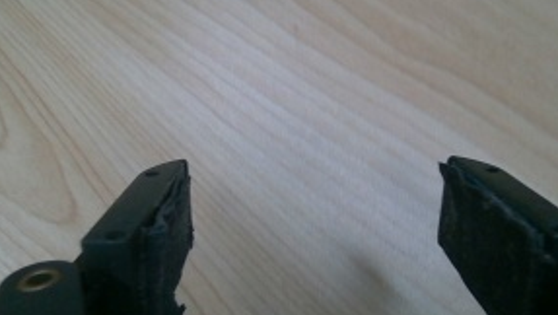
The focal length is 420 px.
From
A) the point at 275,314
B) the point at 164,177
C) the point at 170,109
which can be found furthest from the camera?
the point at 170,109

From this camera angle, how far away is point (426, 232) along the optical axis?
0.132m

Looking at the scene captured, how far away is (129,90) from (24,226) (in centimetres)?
5.5

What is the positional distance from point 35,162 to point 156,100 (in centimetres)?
4.3

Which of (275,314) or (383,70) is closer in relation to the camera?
(275,314)

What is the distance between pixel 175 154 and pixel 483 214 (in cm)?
9.4

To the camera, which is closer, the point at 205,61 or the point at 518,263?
the point at 518,263

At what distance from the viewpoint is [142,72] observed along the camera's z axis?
0.151 metres

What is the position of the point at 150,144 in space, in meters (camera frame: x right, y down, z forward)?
(-0.042, -0.004, 0.139)

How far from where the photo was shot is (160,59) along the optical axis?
0.154 m

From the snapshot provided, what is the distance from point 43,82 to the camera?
0.147 metres

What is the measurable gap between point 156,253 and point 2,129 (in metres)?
0.100

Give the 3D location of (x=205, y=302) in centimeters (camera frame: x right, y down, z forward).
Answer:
(-2.1, 4.1, 12.0)

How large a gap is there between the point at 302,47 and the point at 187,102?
4.8 cm

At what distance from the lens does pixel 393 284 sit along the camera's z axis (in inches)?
4.91

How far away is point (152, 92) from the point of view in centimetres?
14.8

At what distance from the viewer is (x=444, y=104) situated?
15.3 centimetres

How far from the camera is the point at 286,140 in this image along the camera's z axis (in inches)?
5.61

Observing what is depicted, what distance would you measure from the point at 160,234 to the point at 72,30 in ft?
0.391

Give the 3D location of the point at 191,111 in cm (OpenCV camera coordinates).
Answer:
(-3.0, -1.6, 14.5)

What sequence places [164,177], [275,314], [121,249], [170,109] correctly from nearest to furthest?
[121,249], [164,177], [275,314], [170,109]

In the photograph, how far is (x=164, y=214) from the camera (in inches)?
3.00
